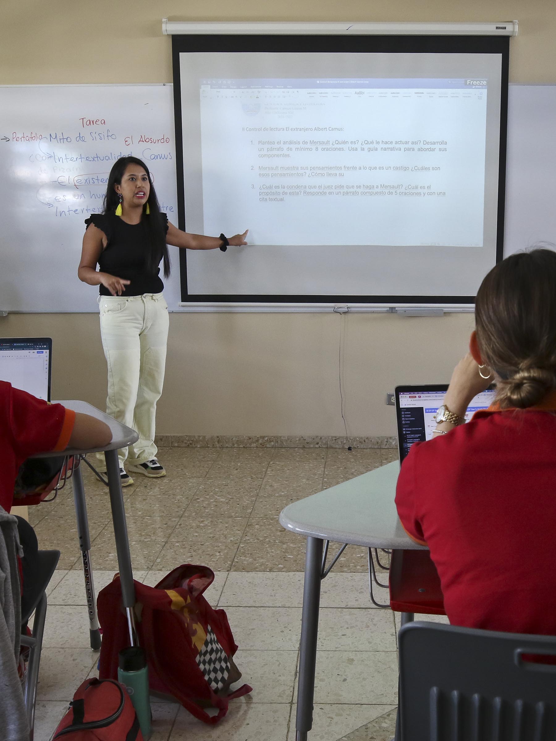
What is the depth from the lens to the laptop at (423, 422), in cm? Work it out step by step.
Opposite edges: (394, 396), (495, 396)
True size parallel to the image plane ≈ 21.8 cm
Apparent size = 495 - 394 = 101 px
Focal length ≈ 760 px
Distance = focal length × true size / apparent size = 760 × 21.8 / 101 = 164.0 cm
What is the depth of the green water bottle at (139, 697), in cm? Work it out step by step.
Opposite edges: (138, 645), (145, 740)
True size parallel to the image plane ≈ 23.5 cm
Apparent size = √((145 - 138)² + (740 - 645)²) = 95 px
Distance = focal length × true size / apparent size = 760 × 23.5 / 95 = 188.0 cm
